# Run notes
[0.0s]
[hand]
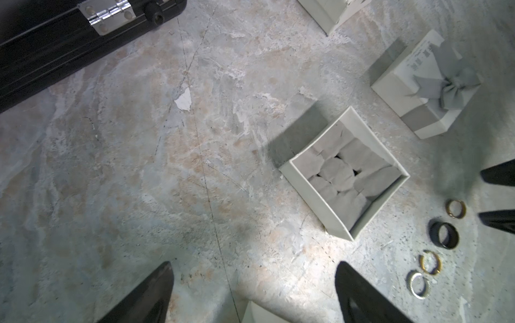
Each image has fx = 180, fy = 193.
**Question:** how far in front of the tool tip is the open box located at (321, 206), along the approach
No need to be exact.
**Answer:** 5cm

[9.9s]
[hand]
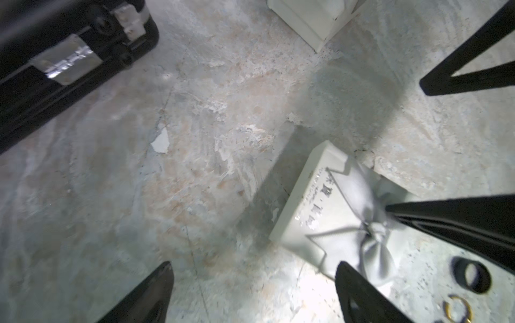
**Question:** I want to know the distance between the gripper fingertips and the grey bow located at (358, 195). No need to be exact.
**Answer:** 8cm

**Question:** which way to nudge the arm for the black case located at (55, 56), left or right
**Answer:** Left

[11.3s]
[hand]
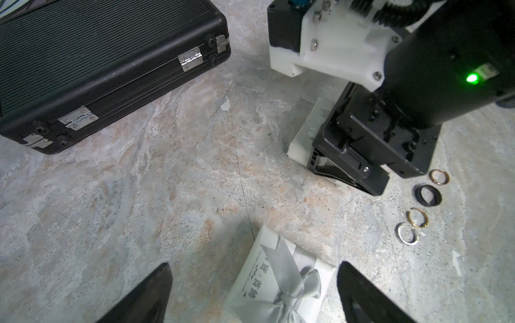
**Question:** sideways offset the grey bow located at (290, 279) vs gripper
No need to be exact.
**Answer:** Right: 3cm

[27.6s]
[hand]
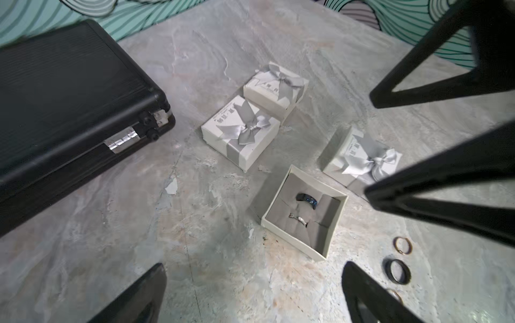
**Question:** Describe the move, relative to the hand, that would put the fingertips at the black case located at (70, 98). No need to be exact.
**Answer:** Left: 21cm, up: 6cm, forward: 15cm

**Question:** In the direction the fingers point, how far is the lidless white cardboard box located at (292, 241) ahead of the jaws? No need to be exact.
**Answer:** 8cm

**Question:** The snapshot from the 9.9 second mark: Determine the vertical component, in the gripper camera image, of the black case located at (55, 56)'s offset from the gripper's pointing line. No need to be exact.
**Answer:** Up: 9cm

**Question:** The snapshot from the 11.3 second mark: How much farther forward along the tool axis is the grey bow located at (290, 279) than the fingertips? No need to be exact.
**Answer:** 3cm

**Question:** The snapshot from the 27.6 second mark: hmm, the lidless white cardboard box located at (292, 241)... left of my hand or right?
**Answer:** Right

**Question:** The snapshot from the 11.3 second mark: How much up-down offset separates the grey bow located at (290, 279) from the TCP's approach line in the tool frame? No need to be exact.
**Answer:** Down: 6cm

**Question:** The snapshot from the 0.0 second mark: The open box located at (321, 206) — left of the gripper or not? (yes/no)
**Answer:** No

